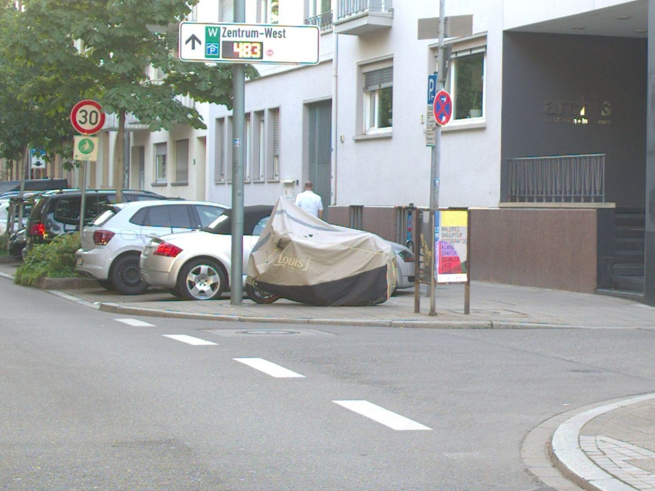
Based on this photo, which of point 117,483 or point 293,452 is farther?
point 293,452

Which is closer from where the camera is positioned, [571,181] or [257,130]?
[571,181]

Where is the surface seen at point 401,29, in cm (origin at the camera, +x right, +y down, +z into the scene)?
(140, -406, 3365)

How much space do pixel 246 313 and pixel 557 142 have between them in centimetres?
838

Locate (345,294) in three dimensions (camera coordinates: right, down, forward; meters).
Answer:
(0.24, 0.62, 22.73)

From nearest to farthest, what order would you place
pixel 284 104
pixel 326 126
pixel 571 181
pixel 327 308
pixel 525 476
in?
pixel 525 476, pixel 327 308, pixel 571 181, pixel 326 126, pixel 284 104

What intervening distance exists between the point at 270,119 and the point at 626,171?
16.5 m

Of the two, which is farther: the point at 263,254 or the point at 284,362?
the point at 263,254

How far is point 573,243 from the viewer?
85.0ft

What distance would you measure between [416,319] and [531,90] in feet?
28.0

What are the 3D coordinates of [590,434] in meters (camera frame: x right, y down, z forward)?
(1.61, 1.15, 10.88)

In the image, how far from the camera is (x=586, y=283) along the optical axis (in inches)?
1002

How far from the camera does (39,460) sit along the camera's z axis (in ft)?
32.3

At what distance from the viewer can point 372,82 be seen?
116 feet

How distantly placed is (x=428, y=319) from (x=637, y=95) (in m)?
9.54

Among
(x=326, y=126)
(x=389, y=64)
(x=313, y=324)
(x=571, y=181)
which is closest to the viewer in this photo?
(x=313, y=324)

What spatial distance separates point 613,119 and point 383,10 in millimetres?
7917

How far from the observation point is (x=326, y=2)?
129 feet

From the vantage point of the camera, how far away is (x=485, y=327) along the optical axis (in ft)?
66.7

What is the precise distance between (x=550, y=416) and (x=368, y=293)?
10.8m

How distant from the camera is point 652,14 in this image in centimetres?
2527

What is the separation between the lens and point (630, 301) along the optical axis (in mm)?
23658

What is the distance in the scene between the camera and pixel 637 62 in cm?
2860
